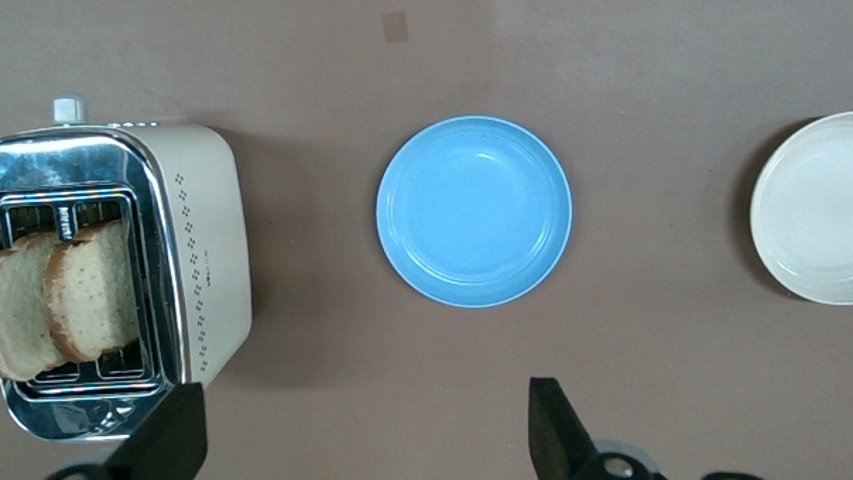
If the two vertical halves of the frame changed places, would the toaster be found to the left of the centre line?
no
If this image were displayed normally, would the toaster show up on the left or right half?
left
